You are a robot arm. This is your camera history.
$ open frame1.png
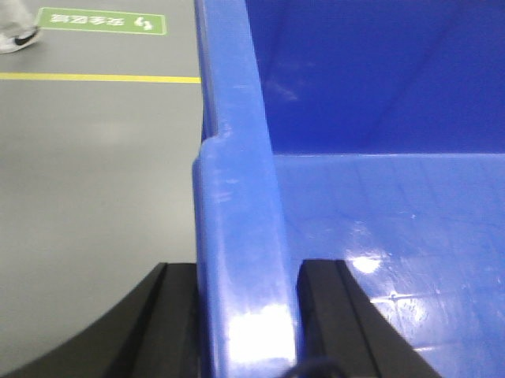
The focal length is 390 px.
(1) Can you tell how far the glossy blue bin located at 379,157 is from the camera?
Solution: approximately 0.345 metres
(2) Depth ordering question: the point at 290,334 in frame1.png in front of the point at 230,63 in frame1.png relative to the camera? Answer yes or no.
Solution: yes
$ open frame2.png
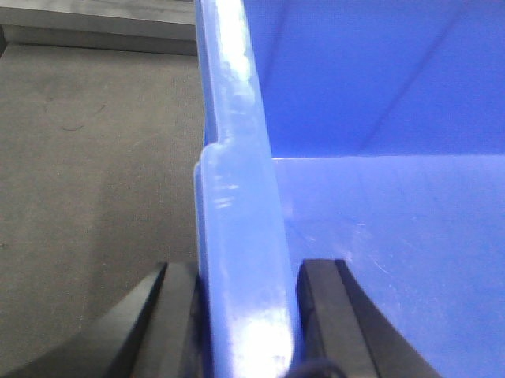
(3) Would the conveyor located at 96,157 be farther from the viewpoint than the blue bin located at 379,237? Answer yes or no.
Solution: yes
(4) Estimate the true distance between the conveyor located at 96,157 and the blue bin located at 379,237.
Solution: approximately 0.527 metres
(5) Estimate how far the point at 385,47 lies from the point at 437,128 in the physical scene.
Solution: approximately 0.114 metres
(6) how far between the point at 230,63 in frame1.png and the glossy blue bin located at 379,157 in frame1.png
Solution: approximately 0.260 metres
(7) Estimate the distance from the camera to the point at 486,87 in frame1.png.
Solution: approximately 0.286 metres
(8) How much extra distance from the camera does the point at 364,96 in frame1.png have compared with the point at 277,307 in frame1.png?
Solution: approximately 0.174 metres
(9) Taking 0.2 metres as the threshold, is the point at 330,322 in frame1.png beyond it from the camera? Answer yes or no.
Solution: no
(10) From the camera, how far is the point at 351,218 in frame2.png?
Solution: approximately 0.313 metres
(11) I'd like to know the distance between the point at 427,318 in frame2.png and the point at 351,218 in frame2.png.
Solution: approximately 0.087 metres
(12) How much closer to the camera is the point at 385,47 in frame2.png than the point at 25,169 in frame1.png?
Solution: 0.894 metres
